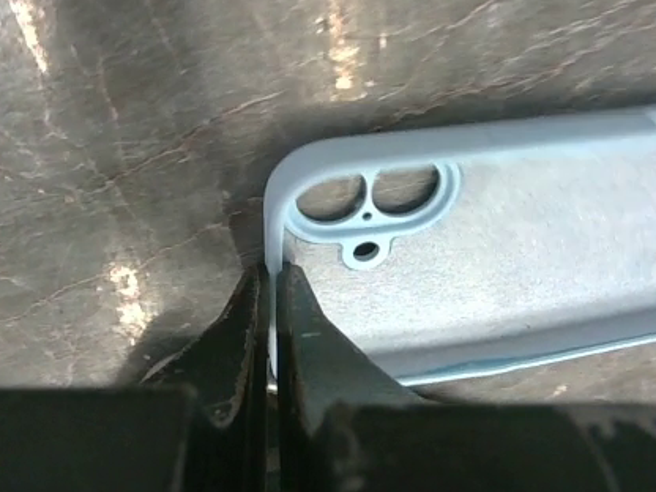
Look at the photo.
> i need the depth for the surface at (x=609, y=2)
12.9 cm
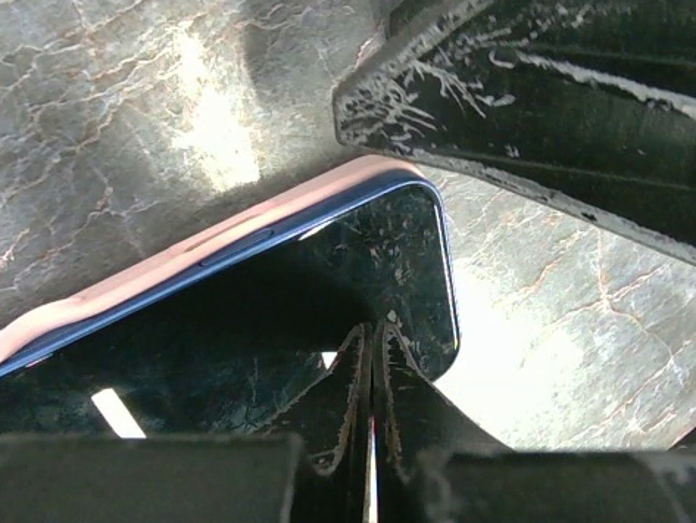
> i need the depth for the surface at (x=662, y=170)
8.5 cm
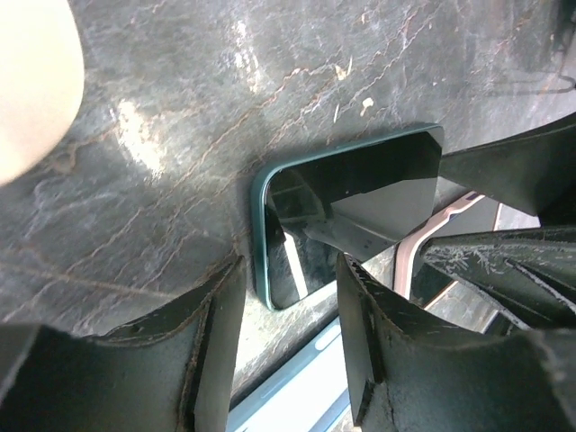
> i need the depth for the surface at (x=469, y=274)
16.8 cm
